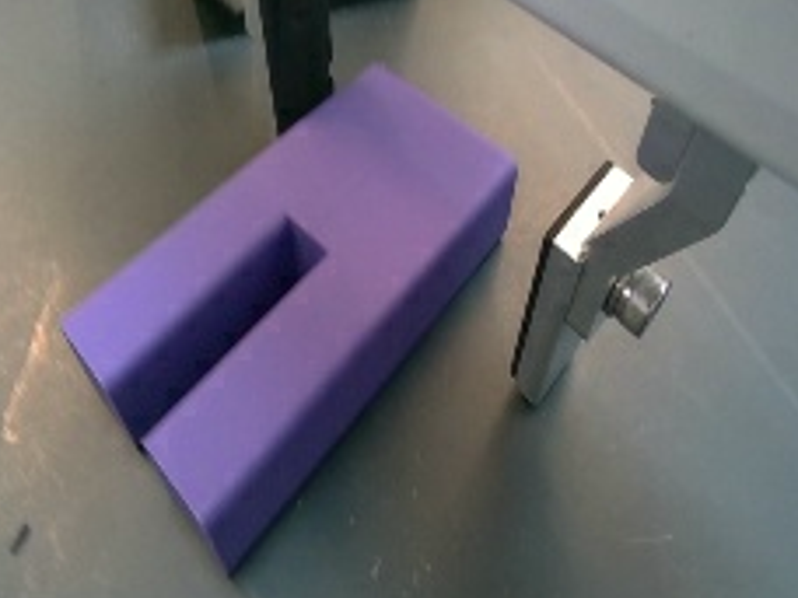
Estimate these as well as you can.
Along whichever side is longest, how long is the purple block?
Around 10 cm
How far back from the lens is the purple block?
Around 13 cm
